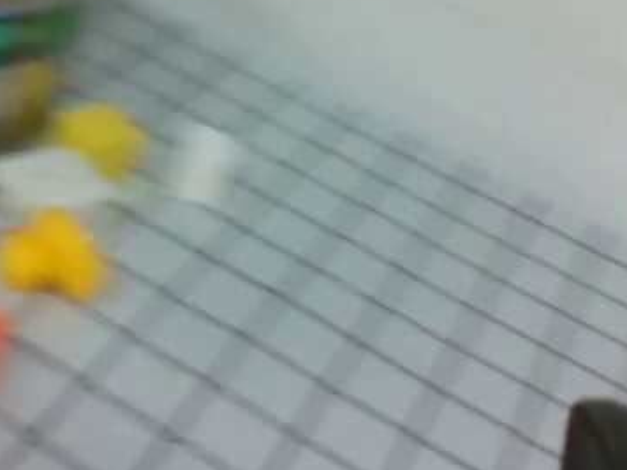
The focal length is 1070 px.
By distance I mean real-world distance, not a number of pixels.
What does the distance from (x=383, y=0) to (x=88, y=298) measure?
1.110 feet

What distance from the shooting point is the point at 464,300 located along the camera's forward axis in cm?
64.4

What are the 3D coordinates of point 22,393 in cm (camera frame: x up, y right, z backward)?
(-7.2, -13.1, -47.7)

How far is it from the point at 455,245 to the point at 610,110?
15.0cm

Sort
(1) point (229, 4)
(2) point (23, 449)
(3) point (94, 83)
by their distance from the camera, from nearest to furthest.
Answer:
(2) point (23, 449)
(3) point (94, 83)
(1) point (229, 4)

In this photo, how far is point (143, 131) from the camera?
2.188 ft

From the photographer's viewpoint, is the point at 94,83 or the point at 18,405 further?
the point at 94,83

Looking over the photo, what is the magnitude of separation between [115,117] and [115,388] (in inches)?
7.02

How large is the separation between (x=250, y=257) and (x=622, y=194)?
0.294 metres

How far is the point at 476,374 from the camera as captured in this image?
0.595 m

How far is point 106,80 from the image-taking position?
2.298 feet

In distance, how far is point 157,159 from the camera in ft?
2.133

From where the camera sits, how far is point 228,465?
1.590 feet

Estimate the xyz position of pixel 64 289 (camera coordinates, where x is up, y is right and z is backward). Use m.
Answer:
(-0.028, -0.125, -0.530)

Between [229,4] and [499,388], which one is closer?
[499,388]

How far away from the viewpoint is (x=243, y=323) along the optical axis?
1.842ft

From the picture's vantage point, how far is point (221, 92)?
0.737 m

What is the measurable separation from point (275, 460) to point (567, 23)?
1.234ft

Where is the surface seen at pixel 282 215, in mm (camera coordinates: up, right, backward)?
(12, -19, -647)

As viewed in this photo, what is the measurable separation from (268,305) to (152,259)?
6.8 centimetres

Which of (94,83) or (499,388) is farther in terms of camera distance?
(94,83)

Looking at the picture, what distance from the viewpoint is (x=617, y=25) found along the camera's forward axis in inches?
27.85

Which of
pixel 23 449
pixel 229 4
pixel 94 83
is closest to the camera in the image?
pixel 23 449
